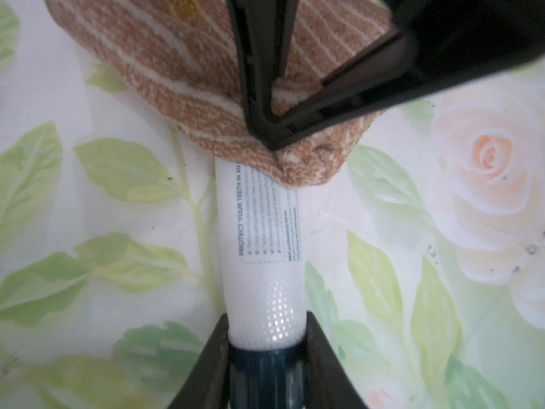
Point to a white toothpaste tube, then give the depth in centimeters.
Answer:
(260, 265), 8.4 centimeters

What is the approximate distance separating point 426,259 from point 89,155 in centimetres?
16.9

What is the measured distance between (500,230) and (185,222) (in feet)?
0.544

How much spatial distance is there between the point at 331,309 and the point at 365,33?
11.2 cm

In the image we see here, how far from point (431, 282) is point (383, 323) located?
3.2 centimetres

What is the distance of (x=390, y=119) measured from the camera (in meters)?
0.130

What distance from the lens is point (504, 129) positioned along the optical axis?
0.460 ft

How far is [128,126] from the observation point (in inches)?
4.23

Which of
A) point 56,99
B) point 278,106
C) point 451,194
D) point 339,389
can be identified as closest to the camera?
point 339,389

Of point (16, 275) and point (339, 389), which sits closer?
point (339, 389)

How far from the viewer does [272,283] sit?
0.082 m

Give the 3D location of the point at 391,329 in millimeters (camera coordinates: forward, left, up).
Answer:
(109, -56, -55)

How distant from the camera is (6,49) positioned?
0.106 metres

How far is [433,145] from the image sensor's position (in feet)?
0.429

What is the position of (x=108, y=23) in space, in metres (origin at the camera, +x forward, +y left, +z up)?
(0.082, 0.061, 0.063)

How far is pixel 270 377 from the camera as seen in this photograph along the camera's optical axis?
0.073m

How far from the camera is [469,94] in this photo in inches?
5.55

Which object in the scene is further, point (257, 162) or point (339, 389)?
point (257, 162)
